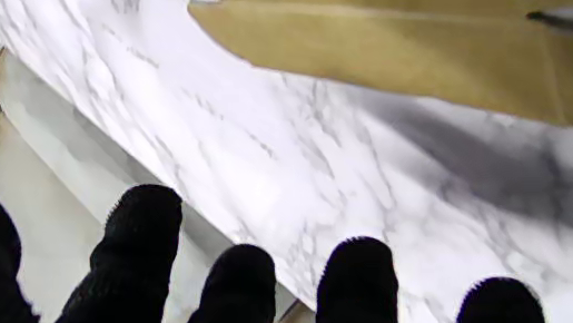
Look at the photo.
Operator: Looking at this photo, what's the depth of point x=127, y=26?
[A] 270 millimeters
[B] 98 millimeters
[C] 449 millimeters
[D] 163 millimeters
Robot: A
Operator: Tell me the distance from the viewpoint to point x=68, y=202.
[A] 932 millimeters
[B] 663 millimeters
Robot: B
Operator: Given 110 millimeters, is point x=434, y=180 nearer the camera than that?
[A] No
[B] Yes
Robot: A
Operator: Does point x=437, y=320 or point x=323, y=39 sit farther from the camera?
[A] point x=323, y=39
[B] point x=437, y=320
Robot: B
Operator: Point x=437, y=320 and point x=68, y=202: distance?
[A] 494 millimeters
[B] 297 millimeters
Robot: A
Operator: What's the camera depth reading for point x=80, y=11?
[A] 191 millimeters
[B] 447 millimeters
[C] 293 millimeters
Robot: C
